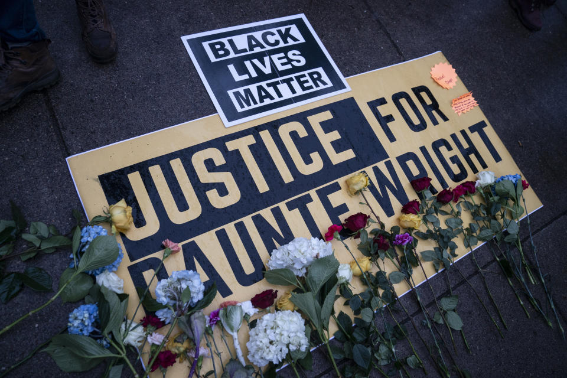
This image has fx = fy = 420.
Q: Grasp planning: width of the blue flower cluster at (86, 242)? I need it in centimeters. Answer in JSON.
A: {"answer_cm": 14.2}
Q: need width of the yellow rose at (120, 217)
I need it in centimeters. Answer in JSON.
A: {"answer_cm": 5.6}
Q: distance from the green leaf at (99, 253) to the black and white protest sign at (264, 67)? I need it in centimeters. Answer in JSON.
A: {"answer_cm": 84.8}
